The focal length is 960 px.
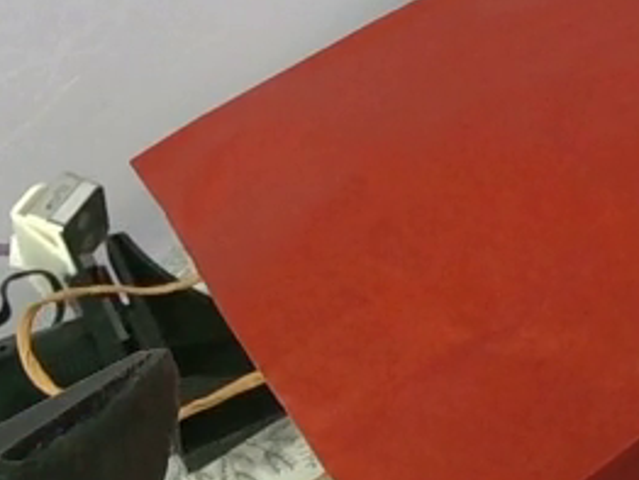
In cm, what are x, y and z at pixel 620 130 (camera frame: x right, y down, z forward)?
(12.5, -4.6, 38.5)

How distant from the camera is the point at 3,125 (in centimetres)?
68.5

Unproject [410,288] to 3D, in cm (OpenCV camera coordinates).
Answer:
(3.6, 1.9, 37.2)

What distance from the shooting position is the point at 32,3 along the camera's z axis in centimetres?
66.6

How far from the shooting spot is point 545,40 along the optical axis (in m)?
0.46

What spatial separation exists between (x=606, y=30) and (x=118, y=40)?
15.10 inches

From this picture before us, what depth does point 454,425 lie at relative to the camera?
32.0 centimetres

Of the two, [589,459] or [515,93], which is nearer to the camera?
[589,459]

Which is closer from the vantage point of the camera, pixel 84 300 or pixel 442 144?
pixel 442 144

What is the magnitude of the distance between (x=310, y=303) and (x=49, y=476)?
0.920 ft

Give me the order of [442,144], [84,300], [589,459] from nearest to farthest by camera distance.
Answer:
[589,459] → [442,144] → [84,300]

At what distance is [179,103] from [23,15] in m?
0.13

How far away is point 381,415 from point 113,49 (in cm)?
45.0

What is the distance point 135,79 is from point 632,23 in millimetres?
398

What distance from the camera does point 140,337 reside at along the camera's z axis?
0.45 metres

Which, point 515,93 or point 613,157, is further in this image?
point 515,93

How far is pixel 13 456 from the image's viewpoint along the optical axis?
10.4 cm

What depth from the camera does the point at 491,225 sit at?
37.8 centimetres

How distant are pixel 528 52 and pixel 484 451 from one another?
0.22 m

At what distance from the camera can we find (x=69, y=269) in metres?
0.49

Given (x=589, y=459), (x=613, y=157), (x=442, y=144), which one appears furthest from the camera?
(x=442, y=144)

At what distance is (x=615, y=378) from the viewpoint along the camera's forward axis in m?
0.30

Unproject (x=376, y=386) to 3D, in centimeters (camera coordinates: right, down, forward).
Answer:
(2.1, 5.3, 34.5)
